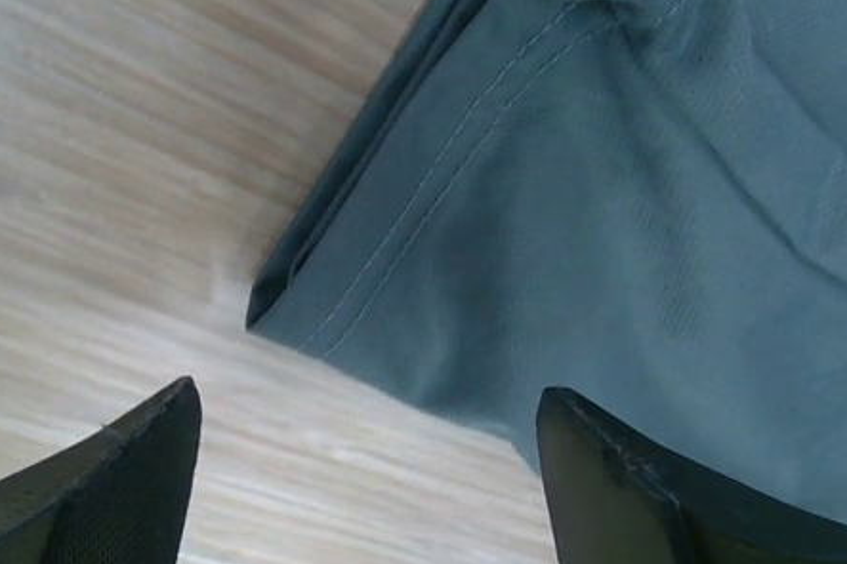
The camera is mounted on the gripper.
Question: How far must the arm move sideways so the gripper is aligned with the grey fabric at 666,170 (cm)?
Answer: right: 6.7 cm

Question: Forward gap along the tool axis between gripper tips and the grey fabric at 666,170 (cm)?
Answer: 5.3 cm

